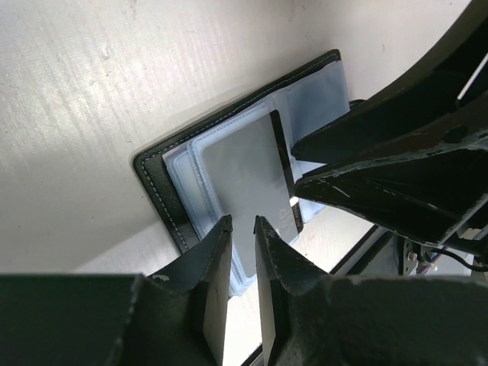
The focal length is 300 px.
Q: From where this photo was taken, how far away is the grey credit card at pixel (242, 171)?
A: 17.0 cm
